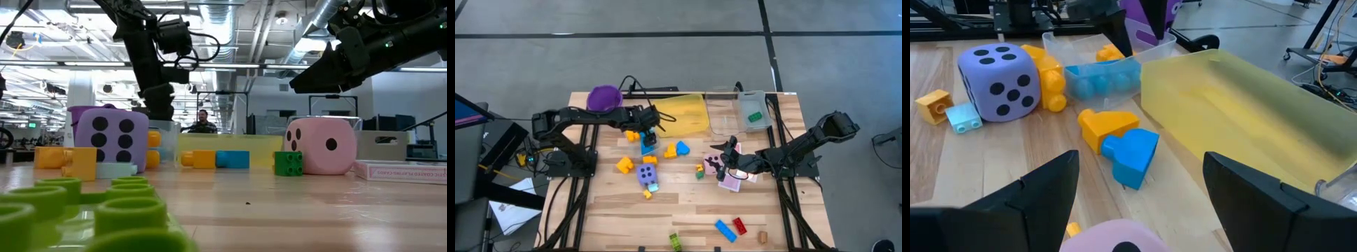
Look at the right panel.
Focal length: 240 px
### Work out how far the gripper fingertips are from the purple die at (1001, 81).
240 mm

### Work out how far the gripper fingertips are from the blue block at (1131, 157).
149 mm

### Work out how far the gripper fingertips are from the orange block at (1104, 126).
184 mm

